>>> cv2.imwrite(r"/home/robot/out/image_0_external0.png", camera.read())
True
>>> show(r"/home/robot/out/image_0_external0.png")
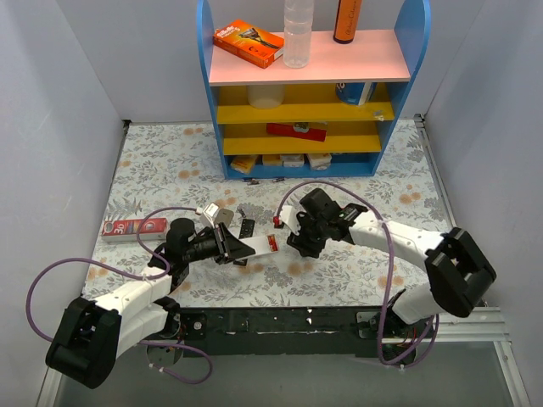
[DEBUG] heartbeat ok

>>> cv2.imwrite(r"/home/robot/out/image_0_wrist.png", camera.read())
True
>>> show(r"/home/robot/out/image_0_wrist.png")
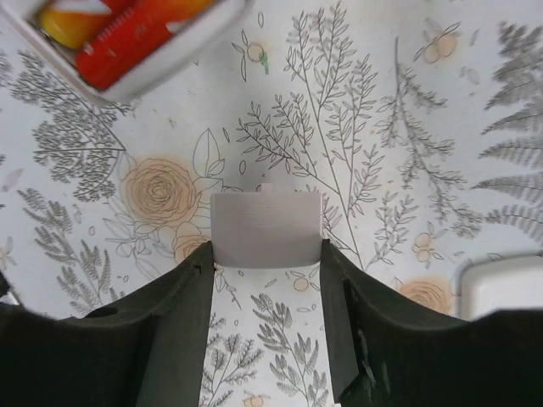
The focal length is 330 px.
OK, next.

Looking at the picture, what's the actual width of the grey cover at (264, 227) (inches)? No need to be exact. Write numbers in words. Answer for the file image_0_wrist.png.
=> two inches
